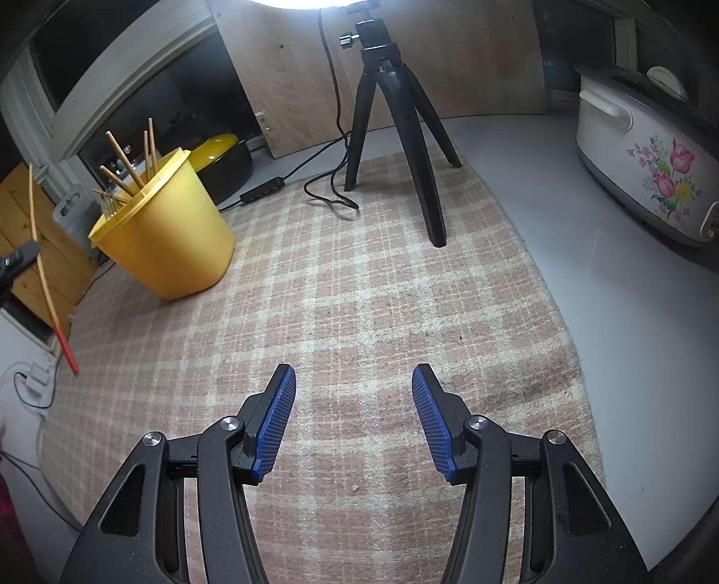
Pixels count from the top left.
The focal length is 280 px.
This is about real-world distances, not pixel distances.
the spot at (x=260, y=91) / the spot at (x=481, y=440) distance: 20.8 in.
the spot at (x=166, y=169) / the spot at (x=257, y=416) distance: 9.4 in.
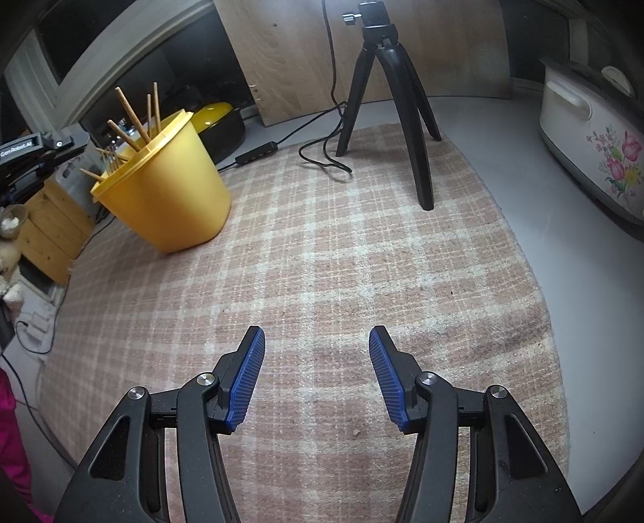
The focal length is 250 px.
the spot at (x=291, y=384) / the spot at (x=218, y=307) distance: 4.2 in.
the spot at (x=234, y=151) / the spot at (x=236, y=249) distance: 10.3 in.
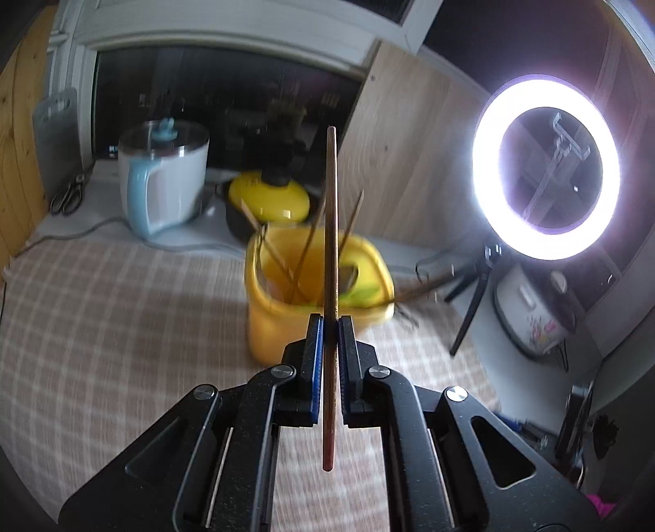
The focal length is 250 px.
the spot at (x=189, y=404) / the spot at (x=166, y=216) distance: 15.0 in.
the spot at (x=246, y=120) / the spot at (x=432, y=79) distance: 15.4 in.
